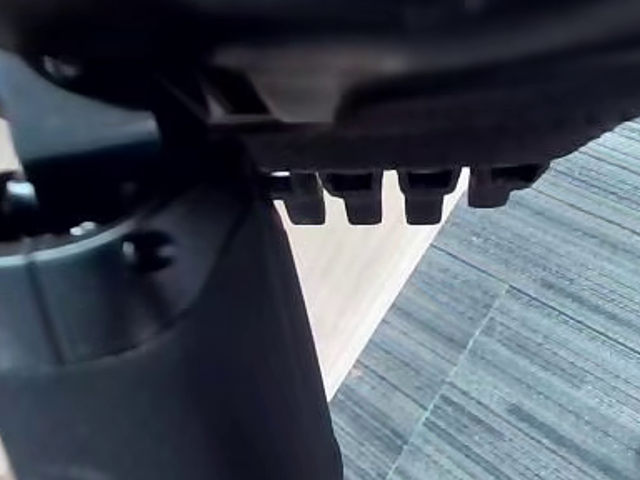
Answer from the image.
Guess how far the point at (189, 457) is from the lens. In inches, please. 2.1 inches
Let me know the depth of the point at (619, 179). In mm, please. 569 millimetres
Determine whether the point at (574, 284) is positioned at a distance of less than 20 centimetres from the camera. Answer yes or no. no
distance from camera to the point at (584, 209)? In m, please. 0.577 metres
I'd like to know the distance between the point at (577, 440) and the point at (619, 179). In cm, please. 30.6 centimetres
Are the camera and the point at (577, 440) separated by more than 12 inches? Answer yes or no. yes
